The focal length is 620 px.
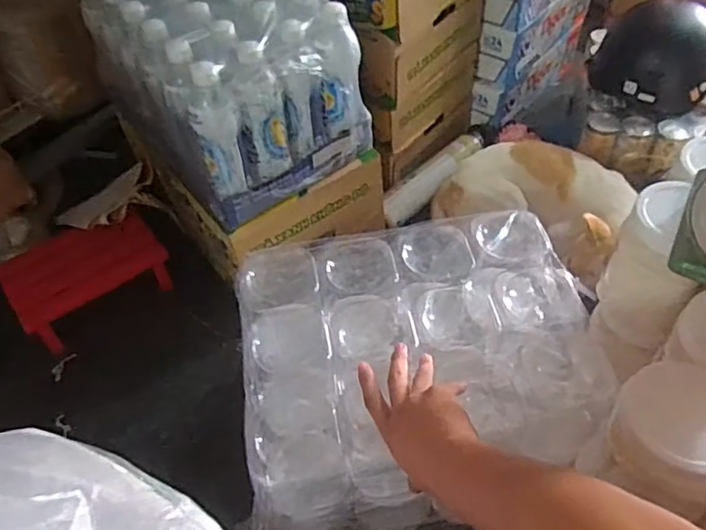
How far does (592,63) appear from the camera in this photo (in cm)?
115.5

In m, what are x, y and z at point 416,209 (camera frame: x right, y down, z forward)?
(0.117, -0.101, 1.134)

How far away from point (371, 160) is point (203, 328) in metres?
0.393

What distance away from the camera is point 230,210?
85.9cm

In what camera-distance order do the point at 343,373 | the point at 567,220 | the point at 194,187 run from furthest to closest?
the point at 567,220 > the point at 194,187 > the point at 343,373

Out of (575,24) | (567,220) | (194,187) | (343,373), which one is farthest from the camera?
(575,24)

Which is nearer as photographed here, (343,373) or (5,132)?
(343,373)

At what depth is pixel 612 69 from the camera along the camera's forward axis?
108.6cm

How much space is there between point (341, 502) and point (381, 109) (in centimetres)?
63.9

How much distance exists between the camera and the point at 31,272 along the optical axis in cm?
107.1

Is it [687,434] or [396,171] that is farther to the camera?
[396,171]

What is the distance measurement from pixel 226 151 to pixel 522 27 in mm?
666

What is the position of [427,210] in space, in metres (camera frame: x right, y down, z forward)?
(0.138, -0.100, 1.140)

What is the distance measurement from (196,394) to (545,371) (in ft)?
1.854

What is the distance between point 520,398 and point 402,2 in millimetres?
582

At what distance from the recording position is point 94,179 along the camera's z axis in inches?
57.51

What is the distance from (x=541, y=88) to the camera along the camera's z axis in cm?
137.3

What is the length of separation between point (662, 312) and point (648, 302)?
0.017 meters

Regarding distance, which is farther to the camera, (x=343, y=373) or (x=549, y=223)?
(x=549, y=223)

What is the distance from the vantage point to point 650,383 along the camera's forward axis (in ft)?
1.663

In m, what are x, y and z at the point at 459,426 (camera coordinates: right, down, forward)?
(0.088, 0.133, 0.519)

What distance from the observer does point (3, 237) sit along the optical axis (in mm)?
1143

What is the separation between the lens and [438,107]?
1176 mm
